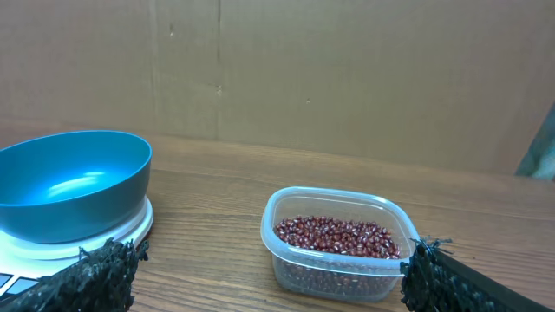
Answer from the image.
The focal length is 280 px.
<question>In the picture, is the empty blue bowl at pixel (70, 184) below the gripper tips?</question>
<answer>no</answer>
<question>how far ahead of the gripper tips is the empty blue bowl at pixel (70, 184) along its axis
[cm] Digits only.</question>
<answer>24.4</answer>
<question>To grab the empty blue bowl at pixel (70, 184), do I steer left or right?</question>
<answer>left</answer>
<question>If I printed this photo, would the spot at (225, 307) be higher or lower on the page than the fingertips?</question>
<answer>lower</answer>
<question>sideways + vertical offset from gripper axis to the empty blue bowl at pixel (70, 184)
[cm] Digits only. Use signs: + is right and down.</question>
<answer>(-27.1, 11.7)</answer>
